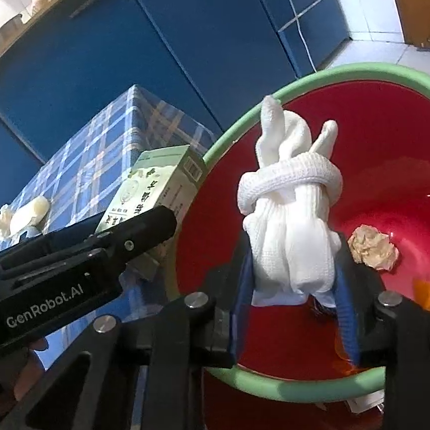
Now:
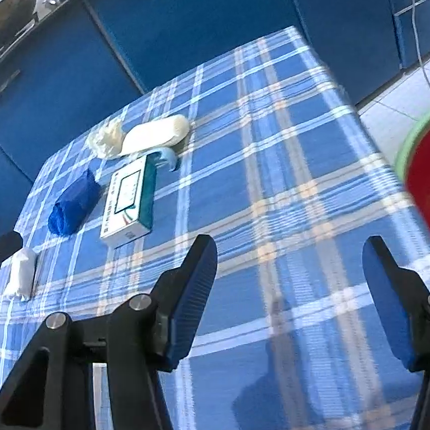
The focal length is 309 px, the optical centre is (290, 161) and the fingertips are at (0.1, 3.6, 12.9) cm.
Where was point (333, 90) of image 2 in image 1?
[131, 152]
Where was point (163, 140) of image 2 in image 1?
[27, 221]
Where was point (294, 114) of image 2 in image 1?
[102, 182]
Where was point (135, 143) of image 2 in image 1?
[15, 225]
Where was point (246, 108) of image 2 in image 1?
[80, 181]
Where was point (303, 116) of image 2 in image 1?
[106, 183]
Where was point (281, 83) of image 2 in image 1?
[105, 150]
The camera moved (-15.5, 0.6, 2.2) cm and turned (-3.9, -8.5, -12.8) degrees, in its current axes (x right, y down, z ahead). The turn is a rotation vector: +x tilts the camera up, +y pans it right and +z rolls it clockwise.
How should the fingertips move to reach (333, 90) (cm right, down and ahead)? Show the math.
In image 1: (131, 152)
Lens distortion: too large to triangulate
Estimated depth ≈ 28.6 cm
Right of the camera ≈ 4.1 cm
Down from the camera ≈ -6.8 cm
Offset = (right, down, depth) - fingertips = (4.1, -6.8, 28.6) - (0.1, 3.6, 12.9) = (4.0, -10.4, 15.7) cm
Would the fingertips close on that exact spot? no
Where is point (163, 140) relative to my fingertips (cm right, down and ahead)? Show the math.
In image 1: (27, 221)
Lens distortion: too large to triangulate
Estimated depth ≈ 29.7 cm
Right of the camera ≈ -13.1 cm
Down from the camera ≈ -2.2 cm
Offset = (right, down, depth) - fingertips = (-13.1, -2.2, 29.7) - (0.1, 3.6, 12.9) = (-13.2, -5.8, 16.8) cm
Would the fingertips close on that exact spot? no
